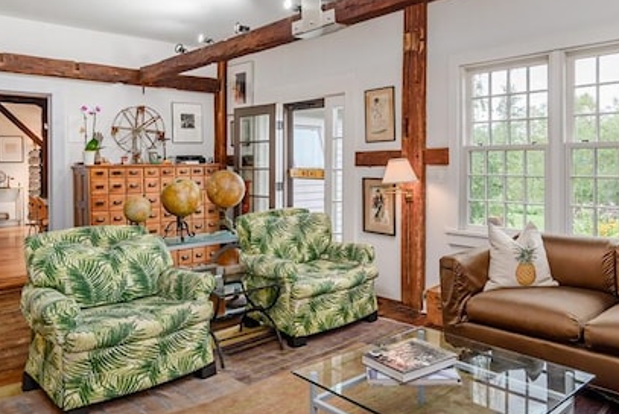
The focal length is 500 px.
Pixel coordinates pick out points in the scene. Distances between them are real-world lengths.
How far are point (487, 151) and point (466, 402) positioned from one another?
8.28 ft

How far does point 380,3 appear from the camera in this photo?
139 inches

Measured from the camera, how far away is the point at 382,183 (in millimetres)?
4743

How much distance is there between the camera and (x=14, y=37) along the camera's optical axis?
18.2 feet

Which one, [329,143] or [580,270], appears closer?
[580,270]

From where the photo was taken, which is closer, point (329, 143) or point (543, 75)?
point (543, 75)

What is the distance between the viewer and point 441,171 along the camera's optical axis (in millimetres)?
4365

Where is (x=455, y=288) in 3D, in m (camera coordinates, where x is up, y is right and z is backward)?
(-0.52, 0.96, -3.30)

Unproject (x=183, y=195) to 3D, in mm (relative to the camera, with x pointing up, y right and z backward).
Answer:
(93, -910, -3703)

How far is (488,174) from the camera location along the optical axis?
416 centimetres

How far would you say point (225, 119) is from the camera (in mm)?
6987

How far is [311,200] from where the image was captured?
19.6 ft

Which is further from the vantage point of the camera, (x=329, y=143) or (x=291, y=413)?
(x=329, y=143)

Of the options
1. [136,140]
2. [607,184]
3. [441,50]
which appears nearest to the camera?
[607,184]

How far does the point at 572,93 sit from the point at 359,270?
2.11 m

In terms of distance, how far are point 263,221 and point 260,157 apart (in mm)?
2342

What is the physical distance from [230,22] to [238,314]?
3211 mm

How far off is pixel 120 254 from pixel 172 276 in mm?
370

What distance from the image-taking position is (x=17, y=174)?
435 inches

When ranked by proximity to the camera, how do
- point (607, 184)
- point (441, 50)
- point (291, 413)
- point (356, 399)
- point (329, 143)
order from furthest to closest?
1. point (329, 143)
2. point (441, 50)
3. point (607, 184)
4. point (291, 413)
5. point (356, 399)

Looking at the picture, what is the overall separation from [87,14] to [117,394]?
4159 millimetres

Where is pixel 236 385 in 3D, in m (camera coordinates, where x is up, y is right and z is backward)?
(-1.05, -0.43, -3.13)

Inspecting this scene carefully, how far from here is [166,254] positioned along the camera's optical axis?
11.9 ft
